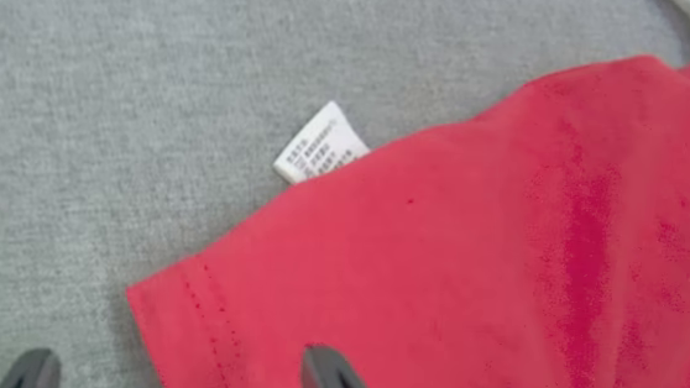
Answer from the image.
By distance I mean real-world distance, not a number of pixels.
distance between the spot at pixel (80, 137) and the spot at pixel (230, 284): 4.8 cm.
straight-line distance the spot at pixel (434, 113) to the spot at pixel (72, 127): 10.4 cm.
closest between the spot at pixel (434, 113) and the spot at pixel (72, 127): The spot at pixel (72, 127).
measured distance the spot at pixel (188, 11) to the spot at pixel (265, 377): 9.8 cm.
the spot at pixel (80, 137) z distance from camera: 13.3 cm.
the spot at pixel (188, 11) range from camera: 16.3 cm.
the spot at pixel (230, 284) depth value: 12.8 cm.
